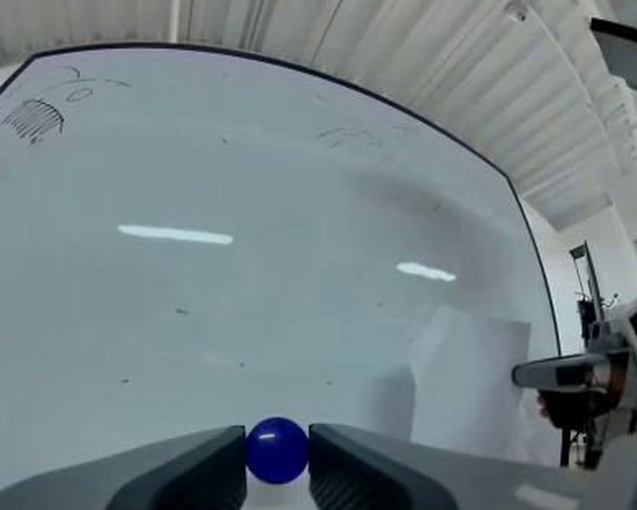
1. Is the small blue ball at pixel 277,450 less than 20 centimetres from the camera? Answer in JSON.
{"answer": true}
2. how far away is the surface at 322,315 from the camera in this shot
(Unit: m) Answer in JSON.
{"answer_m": 0.221}
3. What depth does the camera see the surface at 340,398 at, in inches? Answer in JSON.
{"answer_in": 7.8}
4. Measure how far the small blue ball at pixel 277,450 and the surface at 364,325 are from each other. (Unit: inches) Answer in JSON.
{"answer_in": 6.6}
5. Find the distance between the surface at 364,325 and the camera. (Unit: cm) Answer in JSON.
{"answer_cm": 23.9}
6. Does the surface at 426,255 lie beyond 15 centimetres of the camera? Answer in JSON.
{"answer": true}
